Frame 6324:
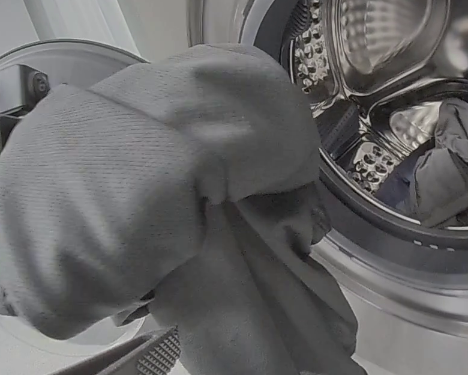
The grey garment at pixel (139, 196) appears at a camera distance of four inches.
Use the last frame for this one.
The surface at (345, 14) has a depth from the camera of eighteen inches.
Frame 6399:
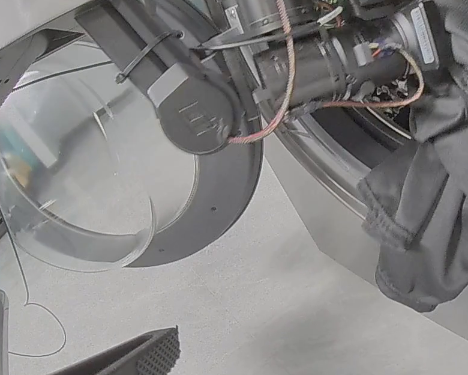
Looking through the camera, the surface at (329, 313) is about twenty-two inches away.
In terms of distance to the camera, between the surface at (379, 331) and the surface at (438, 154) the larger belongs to the surface at (379, 331).
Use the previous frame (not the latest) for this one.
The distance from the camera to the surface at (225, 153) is five inches.
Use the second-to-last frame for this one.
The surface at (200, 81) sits five inches from the camera.
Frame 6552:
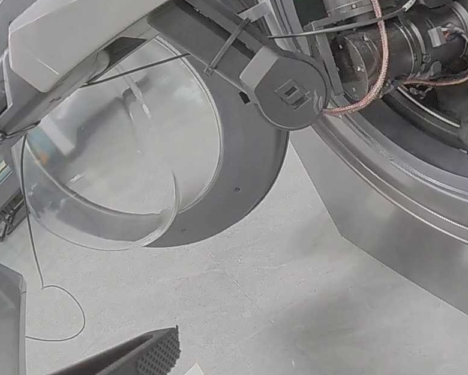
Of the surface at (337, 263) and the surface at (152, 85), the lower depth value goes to the surface at (152, 85).
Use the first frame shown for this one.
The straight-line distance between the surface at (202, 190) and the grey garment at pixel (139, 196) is one inch.
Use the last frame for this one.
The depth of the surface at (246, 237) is thirty-four inches.
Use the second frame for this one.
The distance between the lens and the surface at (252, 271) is thirty inches.
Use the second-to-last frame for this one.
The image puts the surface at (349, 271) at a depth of twenty-four inches.
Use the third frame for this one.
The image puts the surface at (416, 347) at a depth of sixteen inches.
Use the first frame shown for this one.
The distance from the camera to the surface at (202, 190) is five inches.
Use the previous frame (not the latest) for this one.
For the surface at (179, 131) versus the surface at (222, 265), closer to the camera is the surface at (179, 131).
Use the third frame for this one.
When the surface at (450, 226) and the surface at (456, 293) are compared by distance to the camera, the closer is the surface at (450, 226).
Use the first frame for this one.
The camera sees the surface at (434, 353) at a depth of thirteen inches.
